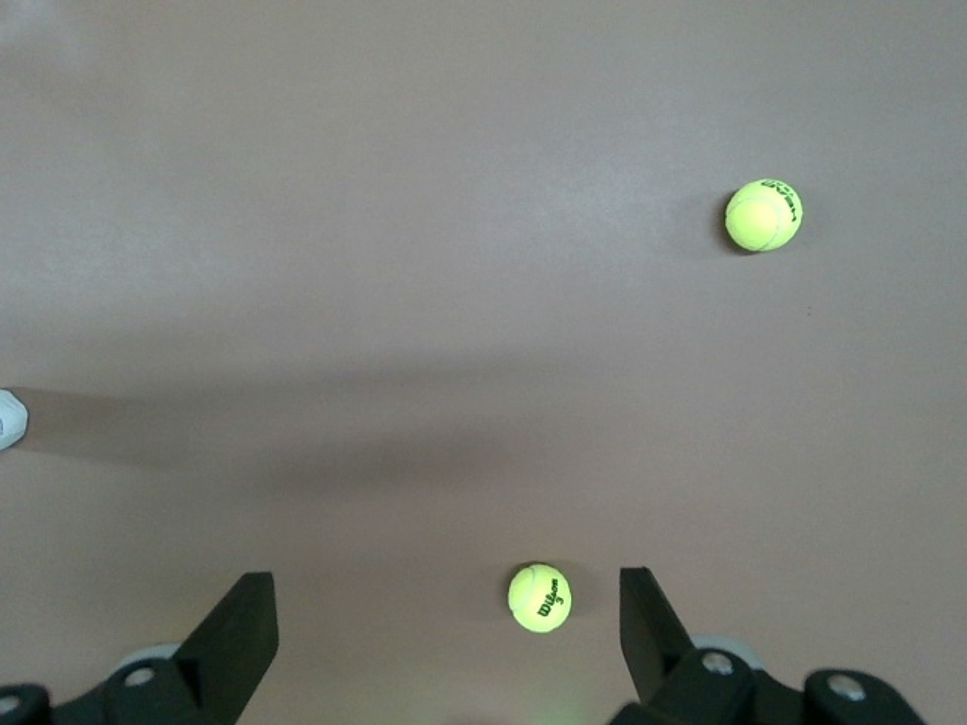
The true width of the tennis ball at 540,597 is 7.0 cm.
Seen from the camera, the tennis ball at 540,597 lies at a depth of 61.7 cm.
